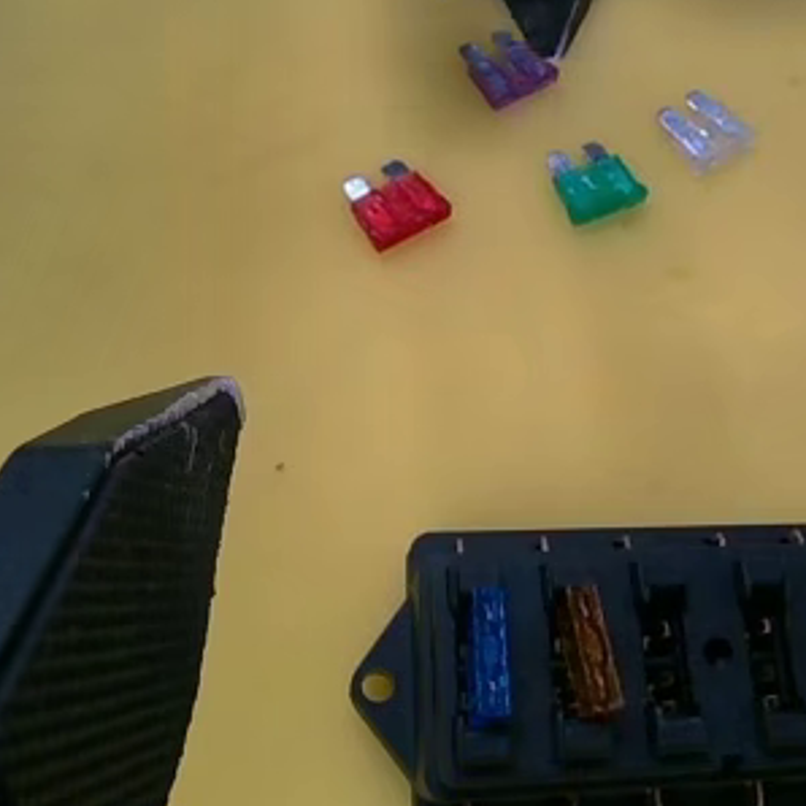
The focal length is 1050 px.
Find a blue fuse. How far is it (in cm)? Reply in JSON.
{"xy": [490, 658], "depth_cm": 15.9}
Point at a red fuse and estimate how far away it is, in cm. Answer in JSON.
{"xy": [407, 206], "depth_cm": 22.1}
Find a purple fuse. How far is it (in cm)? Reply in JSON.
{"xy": [520, 71], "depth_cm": 24.3}
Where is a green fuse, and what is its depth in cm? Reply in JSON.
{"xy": [599, 187], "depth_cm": 22.9}
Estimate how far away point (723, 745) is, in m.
0.161
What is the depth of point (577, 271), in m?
0.228
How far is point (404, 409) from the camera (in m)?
0.206
